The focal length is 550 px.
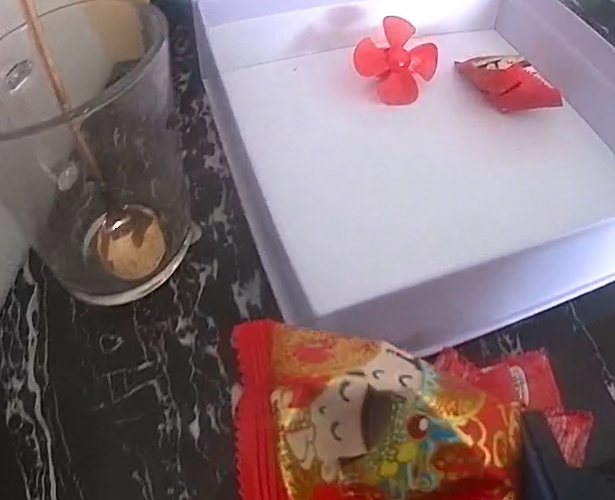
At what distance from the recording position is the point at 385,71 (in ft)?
0.999

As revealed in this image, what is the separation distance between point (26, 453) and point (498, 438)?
19.6 cm

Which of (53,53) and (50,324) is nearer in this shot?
(53,53)

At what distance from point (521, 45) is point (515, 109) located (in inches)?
3.27

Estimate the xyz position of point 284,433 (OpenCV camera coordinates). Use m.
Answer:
(-0.005, 0.031, 0.090)

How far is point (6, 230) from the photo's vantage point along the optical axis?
0.244 metres

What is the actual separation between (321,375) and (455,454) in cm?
2.9

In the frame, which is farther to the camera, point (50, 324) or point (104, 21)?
point (50, 324)

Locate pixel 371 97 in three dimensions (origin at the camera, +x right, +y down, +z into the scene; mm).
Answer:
(37, -92, 318)

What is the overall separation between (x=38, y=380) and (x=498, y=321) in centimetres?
20.7

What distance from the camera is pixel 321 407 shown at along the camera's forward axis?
93 mm

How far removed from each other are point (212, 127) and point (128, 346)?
5.54 inches

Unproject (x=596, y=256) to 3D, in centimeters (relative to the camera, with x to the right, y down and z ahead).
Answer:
(12.2, 0.2, 20.8)

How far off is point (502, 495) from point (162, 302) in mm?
182

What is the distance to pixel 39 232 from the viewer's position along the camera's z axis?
0.194 m

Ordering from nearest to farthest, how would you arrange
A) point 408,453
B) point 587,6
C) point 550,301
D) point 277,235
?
point 408,453
point 277,235
point 550,301
point 587,6

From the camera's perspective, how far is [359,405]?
0.309 feet

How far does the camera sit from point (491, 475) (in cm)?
9.1

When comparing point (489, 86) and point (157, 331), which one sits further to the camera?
point (489, 86)

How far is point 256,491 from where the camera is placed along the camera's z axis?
8.3 centimetres

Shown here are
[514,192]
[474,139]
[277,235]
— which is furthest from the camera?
[474,139]

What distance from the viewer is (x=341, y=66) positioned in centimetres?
33.8

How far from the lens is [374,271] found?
0.245 metres
